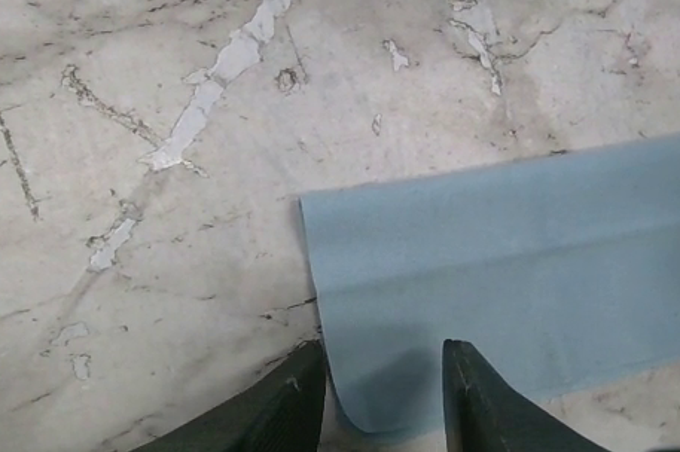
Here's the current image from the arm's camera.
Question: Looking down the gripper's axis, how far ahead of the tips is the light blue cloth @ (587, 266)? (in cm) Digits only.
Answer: 3

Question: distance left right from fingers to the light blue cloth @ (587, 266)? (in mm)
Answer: right 60

